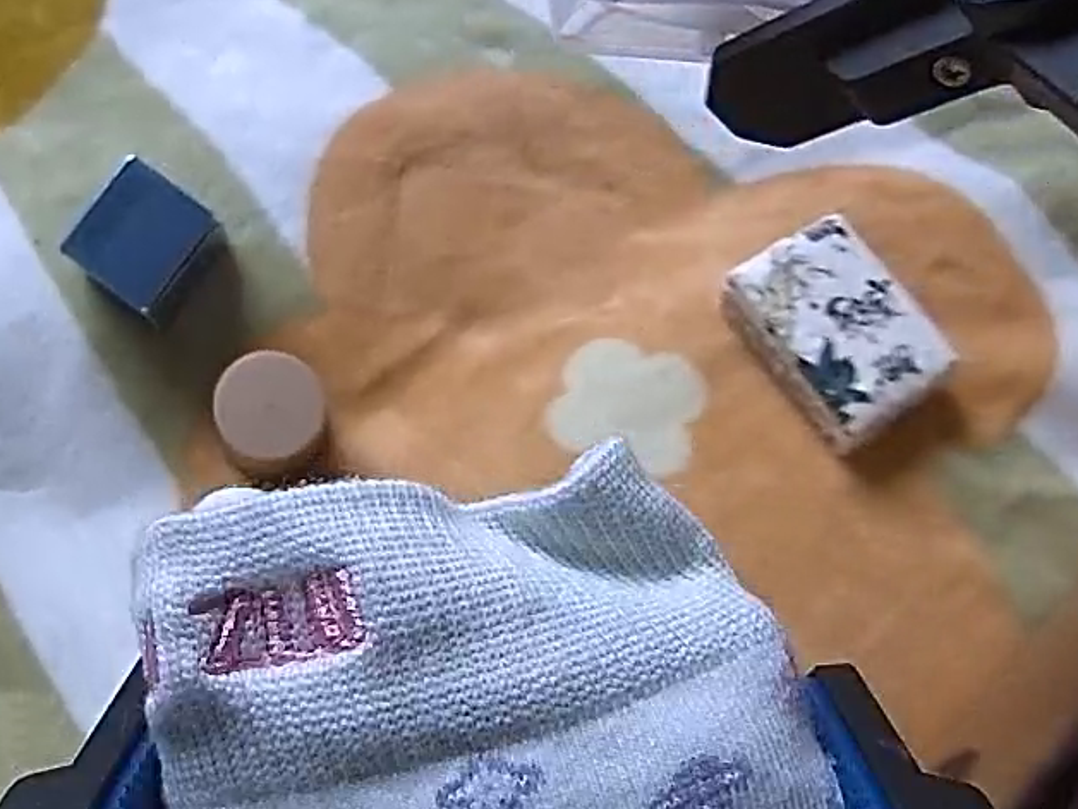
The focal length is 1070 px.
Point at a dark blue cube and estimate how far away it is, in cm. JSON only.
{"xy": [145, 253], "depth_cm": 31.1}
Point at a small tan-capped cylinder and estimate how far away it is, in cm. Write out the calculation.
Position in the image: (270, 411)
Edge pixels: (211, 416), (327, 416)
Size in pixels = 327 - 211 = 116 px
Physical size: about 3.5 cm
Distance = focal length * physical size / size in pixels = 1070 * 3.5 / 116 = 32.3 cm
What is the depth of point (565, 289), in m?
0.343
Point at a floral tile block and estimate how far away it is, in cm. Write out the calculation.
Position in the image: (840, 330)
Edge pixels: (769, 247), (905, 413)
Size in pixels = sqrt((905 - 769)^2 + (413 - 247)^2) = 215 px
Physical size: about 6.4 cm
Distance = focal length * physical size / size in pixels = 1070 * 6.4 / 215 = 31.9 cm
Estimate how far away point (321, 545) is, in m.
0.100
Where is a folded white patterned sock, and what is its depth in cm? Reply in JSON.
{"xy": [484, 802], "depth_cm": 9.4}
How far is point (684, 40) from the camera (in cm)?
15.6
